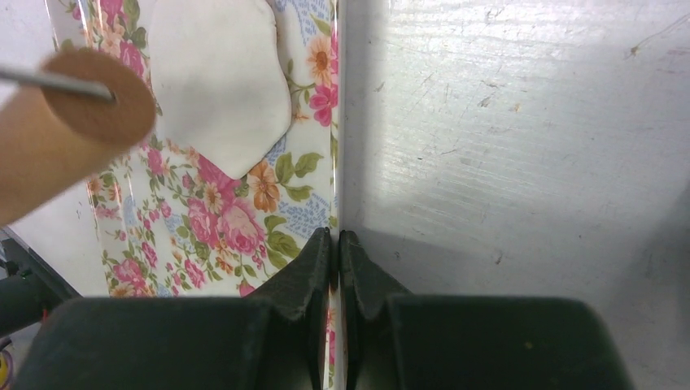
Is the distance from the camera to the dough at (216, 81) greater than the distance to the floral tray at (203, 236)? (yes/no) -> No
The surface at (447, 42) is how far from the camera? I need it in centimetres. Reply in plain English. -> From the viewpoint of this photo, the surface at (447, 42) is 11.0 centimetres away.
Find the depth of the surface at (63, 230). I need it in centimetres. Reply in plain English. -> The surface at (63, 230) sits 34.7 centimetres from the camera.
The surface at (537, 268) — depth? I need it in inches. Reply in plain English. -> The distance between the lens and the surface at (537, 268) is 4.4 inches.
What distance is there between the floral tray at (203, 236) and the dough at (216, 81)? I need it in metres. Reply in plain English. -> From the floral tray at (203, 236) to the dough at (216, 81) it is 0.089 metres.
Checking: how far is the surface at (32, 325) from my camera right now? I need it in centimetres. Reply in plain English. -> The range from the camera to the surface at (32, 325) is 44.4 centimetres.
